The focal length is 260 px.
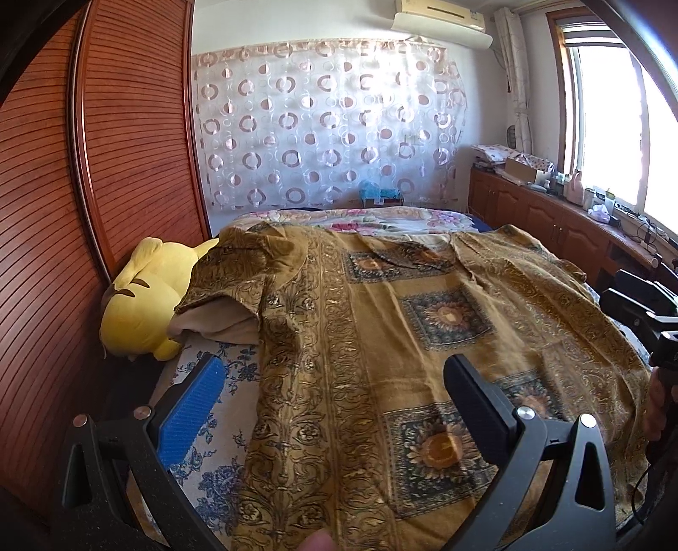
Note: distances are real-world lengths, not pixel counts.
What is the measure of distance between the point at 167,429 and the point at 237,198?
85.93 inches

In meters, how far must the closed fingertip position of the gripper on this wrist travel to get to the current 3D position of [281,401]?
0.09

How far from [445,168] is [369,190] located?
0.70 m

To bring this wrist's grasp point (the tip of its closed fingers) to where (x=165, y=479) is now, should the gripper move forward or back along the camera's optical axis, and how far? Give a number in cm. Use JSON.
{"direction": "back", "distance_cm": 9.2}

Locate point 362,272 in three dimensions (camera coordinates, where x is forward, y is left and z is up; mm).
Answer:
(378, -42, 19)

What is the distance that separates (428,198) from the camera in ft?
6.69

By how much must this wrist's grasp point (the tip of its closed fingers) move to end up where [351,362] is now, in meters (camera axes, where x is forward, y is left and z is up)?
(0.116, -0.017, -0.040)

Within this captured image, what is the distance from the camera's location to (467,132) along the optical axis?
5.701ft

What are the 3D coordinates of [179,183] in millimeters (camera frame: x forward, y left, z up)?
(911, 653, 430)

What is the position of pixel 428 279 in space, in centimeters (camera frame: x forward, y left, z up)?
(36.0, -13.6, 0.8)

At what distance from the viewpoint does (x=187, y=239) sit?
100.7 cm

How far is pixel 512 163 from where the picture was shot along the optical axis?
4.748 ft

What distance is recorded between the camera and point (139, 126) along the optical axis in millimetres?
575

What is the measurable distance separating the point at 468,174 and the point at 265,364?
7.733ft

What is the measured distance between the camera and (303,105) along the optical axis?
162.4 cm

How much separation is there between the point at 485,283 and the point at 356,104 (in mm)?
1885

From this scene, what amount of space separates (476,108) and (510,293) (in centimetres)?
221.2

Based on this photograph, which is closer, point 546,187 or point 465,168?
point 546,187

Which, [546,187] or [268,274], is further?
[546,187]

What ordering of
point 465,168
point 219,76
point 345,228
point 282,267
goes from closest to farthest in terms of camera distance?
1. point 282,267
2. point 345,228
3. point 219,76
4. point 465,168

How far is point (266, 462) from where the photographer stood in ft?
0.51

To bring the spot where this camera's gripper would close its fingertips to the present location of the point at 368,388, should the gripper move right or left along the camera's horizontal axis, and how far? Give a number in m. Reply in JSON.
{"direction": "right", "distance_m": 0.031}

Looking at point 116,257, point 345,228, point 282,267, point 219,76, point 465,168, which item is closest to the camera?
point 282,267

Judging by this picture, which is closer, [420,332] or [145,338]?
[420,332]

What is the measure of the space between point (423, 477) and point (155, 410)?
17.9 centimetres

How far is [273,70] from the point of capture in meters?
1.44

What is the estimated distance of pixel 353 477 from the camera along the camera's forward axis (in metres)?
0.15
